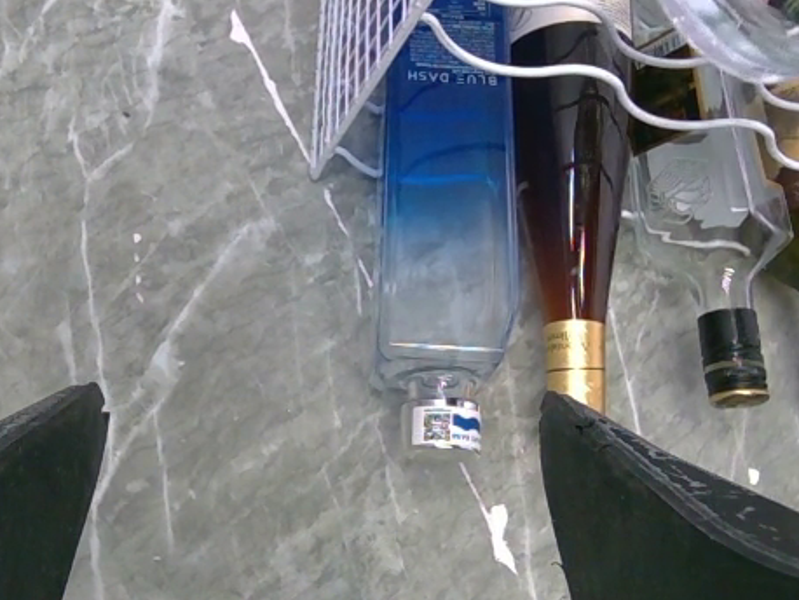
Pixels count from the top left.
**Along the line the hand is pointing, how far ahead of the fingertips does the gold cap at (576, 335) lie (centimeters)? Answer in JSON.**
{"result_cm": 14.8}

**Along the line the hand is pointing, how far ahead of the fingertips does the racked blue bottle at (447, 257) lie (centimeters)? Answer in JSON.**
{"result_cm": 14.2}

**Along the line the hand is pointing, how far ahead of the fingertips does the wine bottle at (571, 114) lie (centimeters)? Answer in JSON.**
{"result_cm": 25.0}

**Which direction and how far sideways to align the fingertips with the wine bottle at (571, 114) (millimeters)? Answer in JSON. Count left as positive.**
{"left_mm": -118}

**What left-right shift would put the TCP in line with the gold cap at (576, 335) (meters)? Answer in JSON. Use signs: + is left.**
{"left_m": -0.116}

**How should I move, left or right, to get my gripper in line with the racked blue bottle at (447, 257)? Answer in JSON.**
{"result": "right"}

